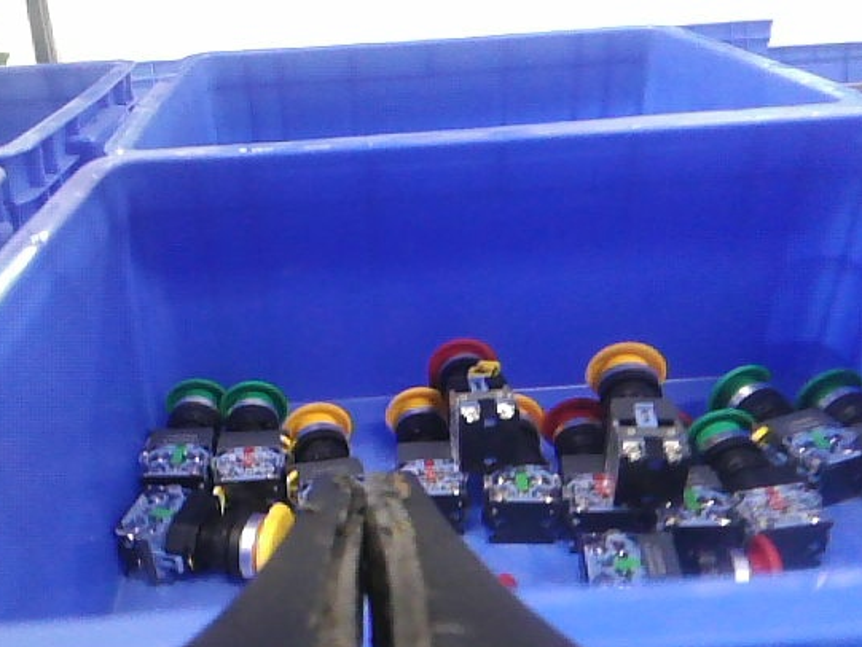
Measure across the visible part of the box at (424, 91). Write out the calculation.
True span ≈ 42.8 cm
Edge pixels: (137, 109), (785, 70)
Span in pixels = √((785 − 137)² + (109 − 70)²) = 649 px
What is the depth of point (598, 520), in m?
0.36
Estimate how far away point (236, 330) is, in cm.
45.3
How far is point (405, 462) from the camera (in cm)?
39.2
